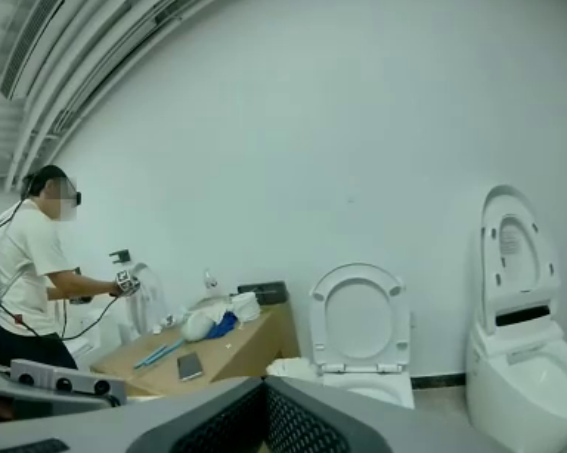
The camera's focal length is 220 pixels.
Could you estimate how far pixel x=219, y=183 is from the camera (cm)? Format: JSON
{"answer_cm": 122.6}

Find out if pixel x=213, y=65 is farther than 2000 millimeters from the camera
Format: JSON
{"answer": false}

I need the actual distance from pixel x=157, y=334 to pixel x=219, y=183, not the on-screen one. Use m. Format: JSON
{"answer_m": 0.845}

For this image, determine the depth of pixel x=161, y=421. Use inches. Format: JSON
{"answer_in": 2.0}

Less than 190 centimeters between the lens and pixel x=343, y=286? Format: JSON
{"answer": true}

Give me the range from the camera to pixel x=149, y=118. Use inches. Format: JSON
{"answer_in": 54.2}

